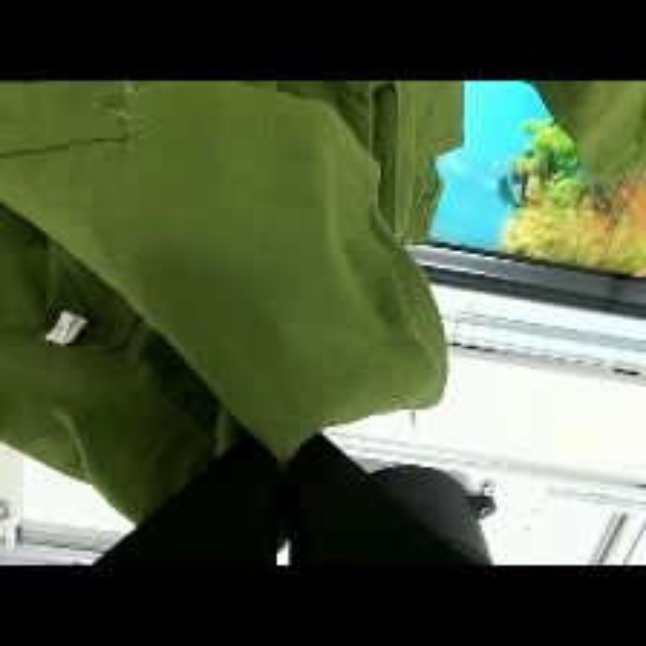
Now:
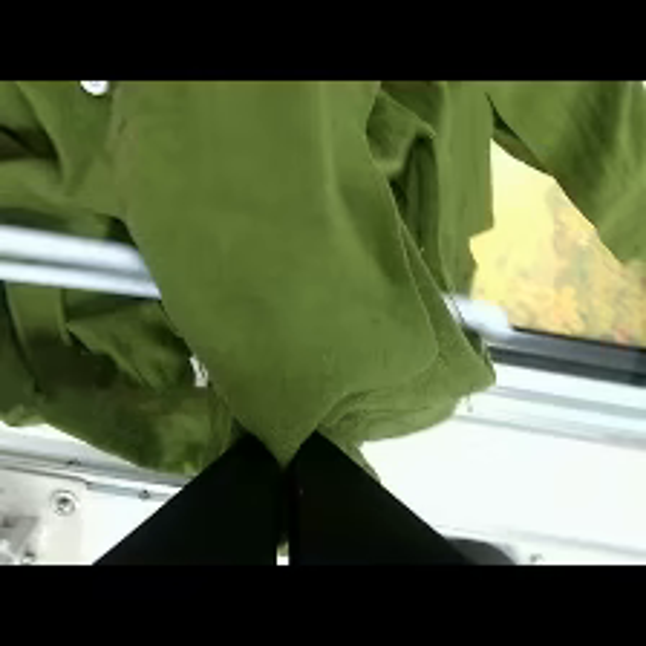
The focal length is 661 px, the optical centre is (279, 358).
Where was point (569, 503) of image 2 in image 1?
[528, 433]
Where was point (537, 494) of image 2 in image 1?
[497, 425]
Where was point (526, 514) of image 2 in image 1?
[484, 445]
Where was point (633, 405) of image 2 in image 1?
[601, 335]
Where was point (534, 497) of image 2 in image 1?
[493, 428]
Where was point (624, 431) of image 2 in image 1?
[589, 362]
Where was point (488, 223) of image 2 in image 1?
[458, 140]
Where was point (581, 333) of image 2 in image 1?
[552, 259]
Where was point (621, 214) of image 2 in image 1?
[605, 131]
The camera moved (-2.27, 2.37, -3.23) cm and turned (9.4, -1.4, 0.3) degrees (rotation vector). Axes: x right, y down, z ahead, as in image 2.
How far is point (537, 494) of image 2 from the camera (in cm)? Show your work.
Same point in image 1: (497, 425)
Lens distortion: small
Without the rotation = (497, 425) rotated by (-9.4, 1.4, -0.3) degrees = (523, 537)
Disparity in y = 537 - 494 = 43 px
Pixels from centre = 537 - 358 = 179 px
Depth = (focal length * move down - pixels from centre * move ahead) / disparity = (661 * 2.37 - 179 * (-3.23)) / 43 = (1566.57 - (-578.17)) / 43 = 2144.74 / 43 = 49.9 cm
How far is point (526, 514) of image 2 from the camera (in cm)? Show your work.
Same point in image 1: (484, 445)
Lens distortion: small
Without the rotation = (484, 445) rotated by (-9.4, 1.4, -0.3) degrees = (510, 559)
Disparity in y = 559 - 514 = 45 px
Pixels from centre = 559 - 358 = 201 px
Depth = (focal length * move down - pixels from centre * move ahead) / disparity = (661 * 2.37 - 201 * (-3.23)) / 45 = (1566.57 - (-649.23)) / 45 = 2215.8 / 45 = 49.2 cm
